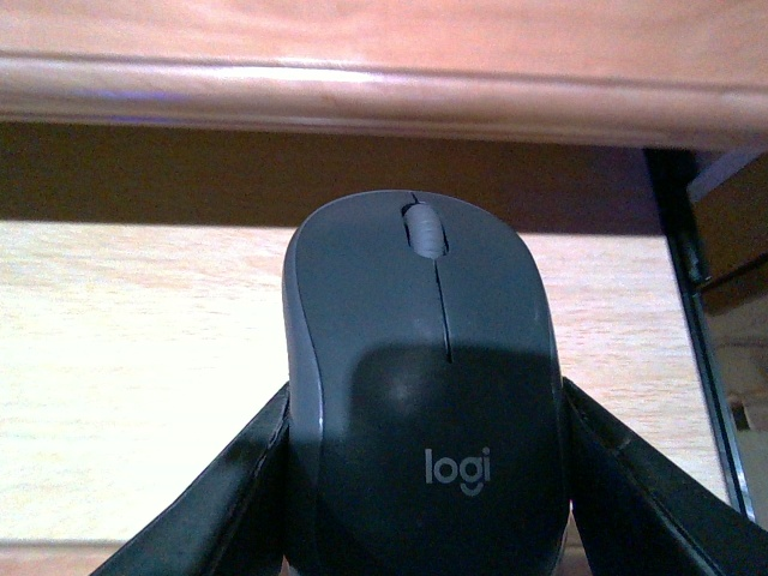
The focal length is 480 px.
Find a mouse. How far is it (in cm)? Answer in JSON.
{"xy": [427, 456], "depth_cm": 7.7}
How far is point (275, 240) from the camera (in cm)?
19.2
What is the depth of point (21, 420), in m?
0.16
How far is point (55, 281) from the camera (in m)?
0.18
